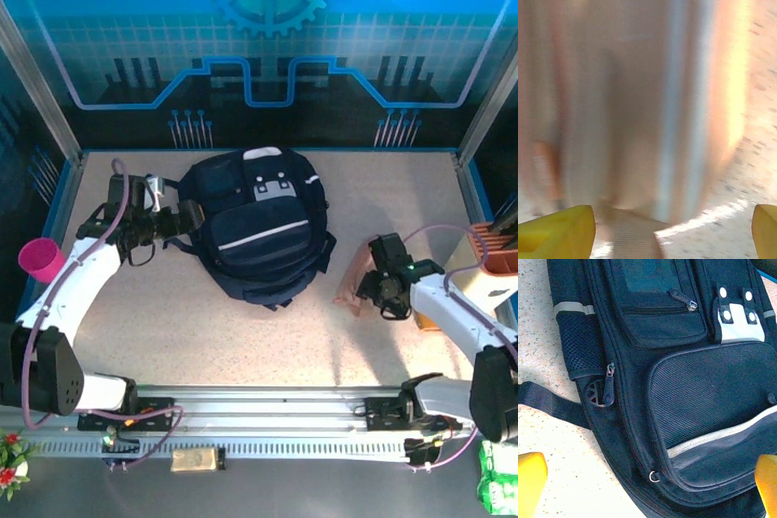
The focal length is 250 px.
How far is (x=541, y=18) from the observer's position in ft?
0.481

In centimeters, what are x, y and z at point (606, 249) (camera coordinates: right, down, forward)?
(-2.6, 7.7, 16.3)

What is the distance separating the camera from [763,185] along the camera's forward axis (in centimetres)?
13.5

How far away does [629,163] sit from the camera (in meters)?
0.149

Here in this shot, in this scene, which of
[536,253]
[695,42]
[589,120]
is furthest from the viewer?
[589,120]

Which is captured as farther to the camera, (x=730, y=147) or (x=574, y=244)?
(x=730, y=147)

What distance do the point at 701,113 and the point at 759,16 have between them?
5.8cm

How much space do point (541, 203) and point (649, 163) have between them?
7.8 centimetres

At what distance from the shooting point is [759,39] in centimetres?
12.3

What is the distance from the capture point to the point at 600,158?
0.501 ft

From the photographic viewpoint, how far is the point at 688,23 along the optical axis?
0.130 m

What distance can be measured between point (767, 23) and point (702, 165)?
3.28 inches

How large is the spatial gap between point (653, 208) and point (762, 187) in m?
0.065

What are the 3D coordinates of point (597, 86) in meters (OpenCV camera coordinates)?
(-0.029, -0.025, 0.146)

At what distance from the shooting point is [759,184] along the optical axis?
0.136 meters

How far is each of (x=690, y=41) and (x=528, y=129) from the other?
4.34 inches

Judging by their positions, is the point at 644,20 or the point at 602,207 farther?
the point at 602,207

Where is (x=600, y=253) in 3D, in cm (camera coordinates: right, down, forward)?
(-3.0, 8.0, 16.5)

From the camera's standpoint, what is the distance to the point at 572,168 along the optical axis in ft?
0.518

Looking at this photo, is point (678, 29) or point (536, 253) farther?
point (678, 29)

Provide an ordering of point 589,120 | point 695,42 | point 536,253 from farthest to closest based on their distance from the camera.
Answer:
point 589,120, point 695,42, point 536,253

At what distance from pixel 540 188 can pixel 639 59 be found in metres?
0.104

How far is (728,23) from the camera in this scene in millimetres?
125
